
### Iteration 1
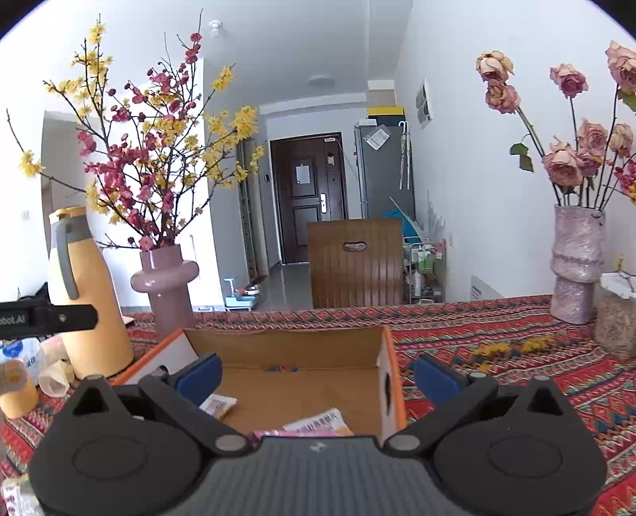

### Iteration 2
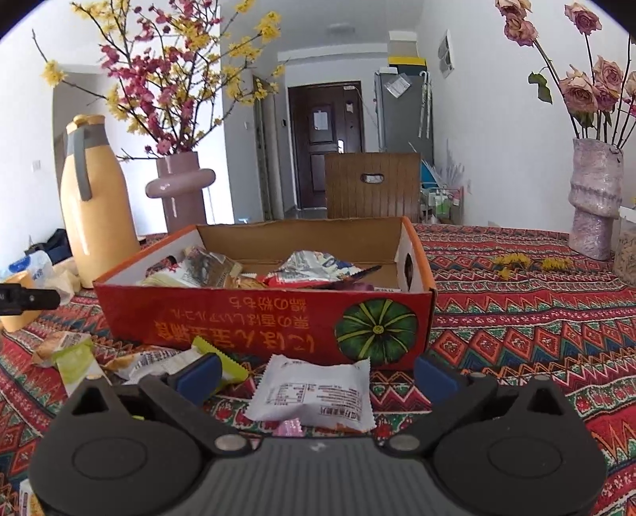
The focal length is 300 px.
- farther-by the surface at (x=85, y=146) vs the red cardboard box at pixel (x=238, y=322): 0.4ft
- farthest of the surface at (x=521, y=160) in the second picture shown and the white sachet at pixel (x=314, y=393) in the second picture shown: the surface at (x=521, y=160) in the second picture shown
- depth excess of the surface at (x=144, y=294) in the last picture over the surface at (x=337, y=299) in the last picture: 0.1ft
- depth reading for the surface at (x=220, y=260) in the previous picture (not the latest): 9.5ft
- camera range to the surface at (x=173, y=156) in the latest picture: 1.6ft
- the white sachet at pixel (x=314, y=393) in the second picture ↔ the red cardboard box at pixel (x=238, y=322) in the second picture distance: 0.3ft
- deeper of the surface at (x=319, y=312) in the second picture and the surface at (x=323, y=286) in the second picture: the surface at (x=323, y=286) in the second picture
